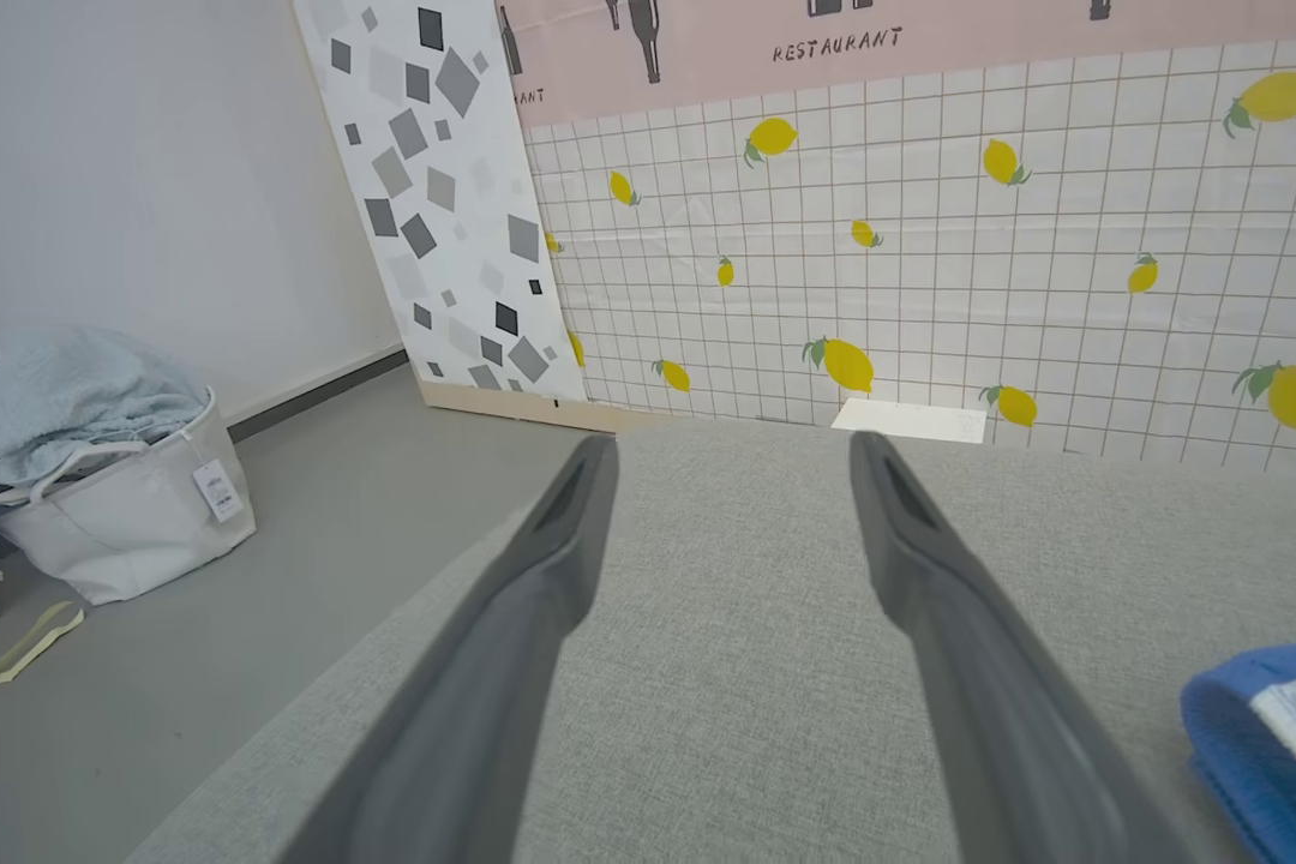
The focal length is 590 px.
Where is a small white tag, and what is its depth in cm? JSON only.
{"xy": [213, 481], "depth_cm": 107.0}
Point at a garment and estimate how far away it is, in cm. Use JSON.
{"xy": [84, 388], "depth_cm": 98.3}
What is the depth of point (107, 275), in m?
1.264
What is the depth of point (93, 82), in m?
1.178
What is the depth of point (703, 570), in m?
0.343
